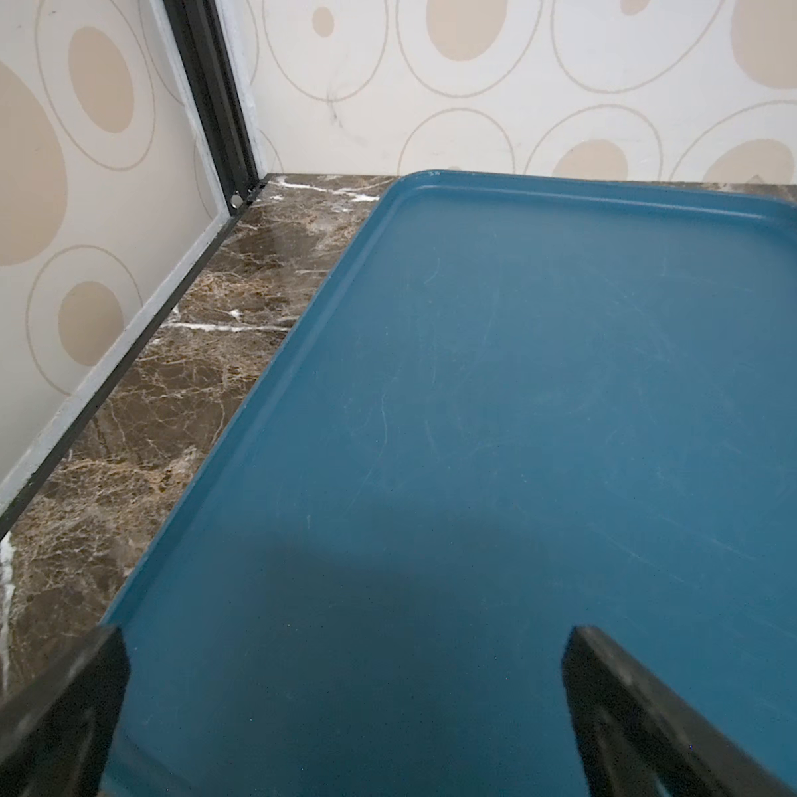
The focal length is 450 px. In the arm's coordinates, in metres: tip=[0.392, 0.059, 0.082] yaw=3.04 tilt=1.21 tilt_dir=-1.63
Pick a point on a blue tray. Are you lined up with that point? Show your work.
Blue tray: pixel (574, 413)
Where the gripper would land, going straight down: (369, 717)
Gap right in the image: about 0.099 m
Gap up in the image: about 0.109 m
Image right, in the arm's axes = (cos(yaw), sin(yaw)) = (cos(3.04), sin(3.04)) = (-0.995, 0.101)
Image up, in the arm's axes = (-sin(yaw), cos(yaw)) = (-0.101, -0.995)
Move = gap right * image right + gap up * image up = 0.099 * (-0.995, 0.101) + 0.109 * (-0.101, -0.995) = (-0.110, -0.098) m
Goal = tip + move = (0.392, 0.059) + (-0.110, -0.098) = (0.282, -0.039) m
Length of the move = sqrt((-0.110)^2 + (-0.098)^2) = 0.147 m
Lined up (within 0.02 m)? 0.147 >= 0.02, so no
